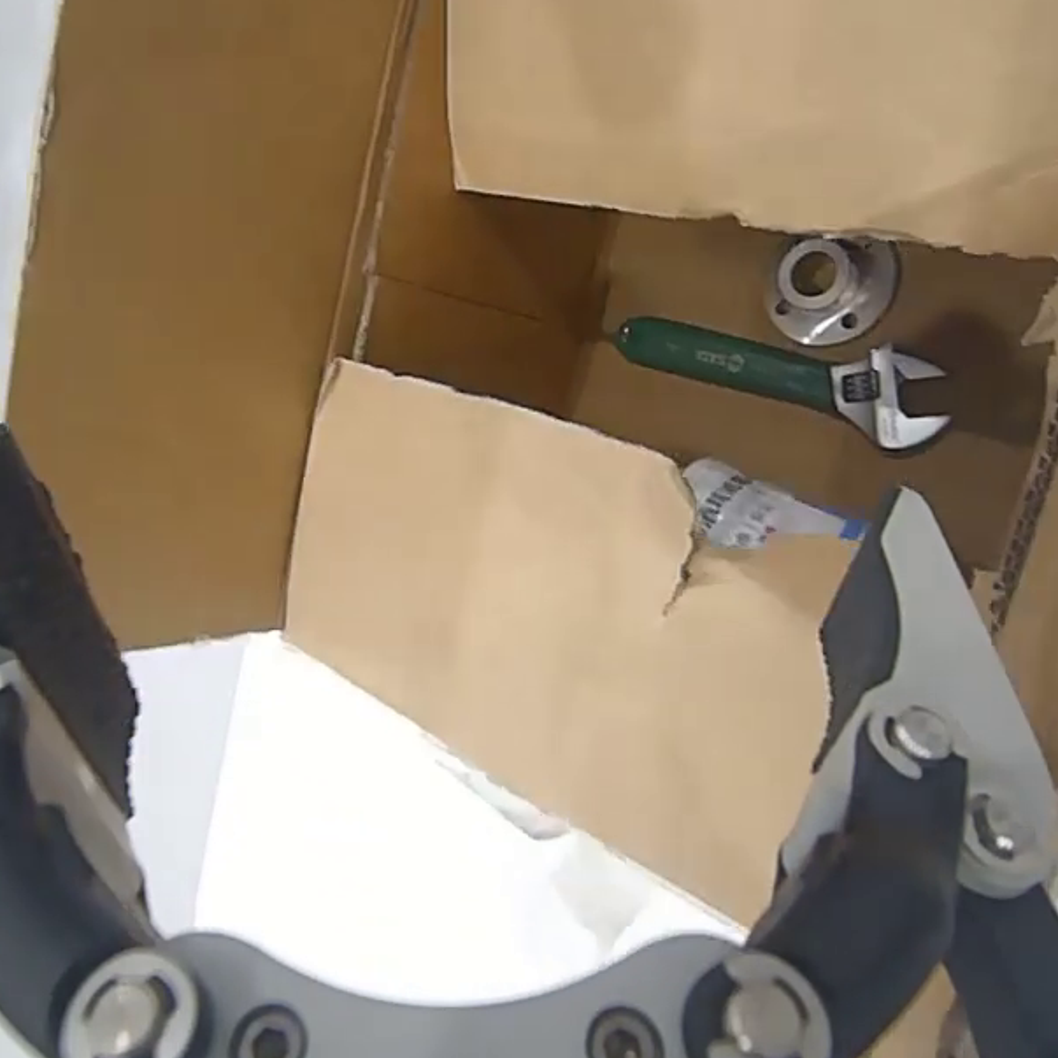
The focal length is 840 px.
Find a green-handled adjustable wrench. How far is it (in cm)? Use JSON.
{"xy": [864, 393], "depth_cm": 32.5}
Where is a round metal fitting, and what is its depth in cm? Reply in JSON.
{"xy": [832, 292], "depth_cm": 33.2}
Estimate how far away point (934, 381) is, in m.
0.32
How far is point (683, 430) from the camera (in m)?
0.41
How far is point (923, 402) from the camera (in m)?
0.33
